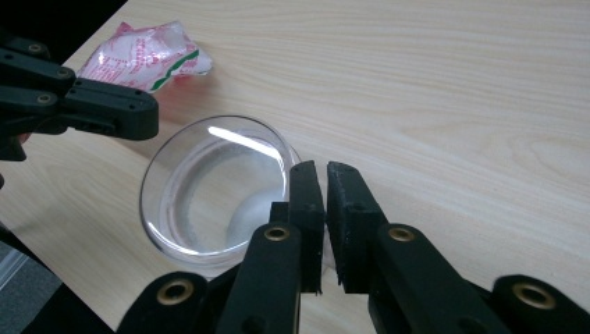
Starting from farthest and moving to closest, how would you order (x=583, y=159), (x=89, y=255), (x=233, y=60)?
(x=233, y=60) > (x=89, y=255) > (x=583, y=159)

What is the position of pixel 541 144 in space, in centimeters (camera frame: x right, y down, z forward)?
(17.7, -1.6, 21.5)

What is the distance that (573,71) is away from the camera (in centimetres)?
23.6

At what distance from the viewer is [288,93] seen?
0.993 feet

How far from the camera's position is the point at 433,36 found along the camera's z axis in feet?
0.952

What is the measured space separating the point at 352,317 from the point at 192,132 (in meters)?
0.150

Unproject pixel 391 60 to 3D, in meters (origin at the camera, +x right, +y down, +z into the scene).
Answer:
(0.093, -0.102, 0.289)

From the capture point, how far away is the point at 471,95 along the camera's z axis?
0.816 feet

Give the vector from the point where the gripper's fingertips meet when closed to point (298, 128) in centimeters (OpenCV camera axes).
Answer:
(-0.5, -4.1, 16.6)

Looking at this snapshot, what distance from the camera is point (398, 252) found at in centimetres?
6.4

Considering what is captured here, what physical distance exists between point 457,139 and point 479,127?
0.066ft

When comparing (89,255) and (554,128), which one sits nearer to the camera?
(554,128)

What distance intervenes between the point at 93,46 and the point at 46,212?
0.277m

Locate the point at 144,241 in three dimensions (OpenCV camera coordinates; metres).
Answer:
(-0.131, 0.065, 0.263)

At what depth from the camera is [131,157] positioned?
1.044 ft

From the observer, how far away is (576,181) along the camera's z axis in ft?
0.648

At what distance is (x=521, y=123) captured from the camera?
0.226 m

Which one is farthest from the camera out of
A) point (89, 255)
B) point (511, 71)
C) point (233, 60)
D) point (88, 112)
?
point (233, 60)

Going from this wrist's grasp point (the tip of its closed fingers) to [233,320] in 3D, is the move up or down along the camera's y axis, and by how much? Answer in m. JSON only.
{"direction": "down", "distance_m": 0.018}

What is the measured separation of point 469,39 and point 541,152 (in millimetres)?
126

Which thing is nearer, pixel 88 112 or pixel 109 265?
pixel 88 112

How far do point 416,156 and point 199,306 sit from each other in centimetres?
21.6

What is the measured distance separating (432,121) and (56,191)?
38.3cm

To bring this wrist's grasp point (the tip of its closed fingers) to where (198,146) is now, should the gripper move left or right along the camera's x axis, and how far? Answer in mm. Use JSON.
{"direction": "left", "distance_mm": 61}

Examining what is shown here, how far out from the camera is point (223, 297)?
0.062 meters

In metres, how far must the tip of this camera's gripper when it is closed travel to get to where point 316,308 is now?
0.125

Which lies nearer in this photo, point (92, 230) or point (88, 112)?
point (88, 112)
